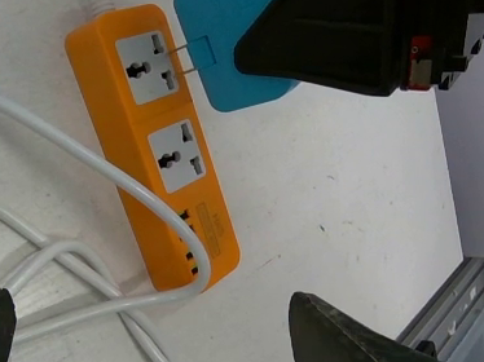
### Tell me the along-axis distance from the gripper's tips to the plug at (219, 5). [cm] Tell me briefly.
15.4 centimetres from the fingertips.

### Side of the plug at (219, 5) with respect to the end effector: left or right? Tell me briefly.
Right for the plug at (219, 5).

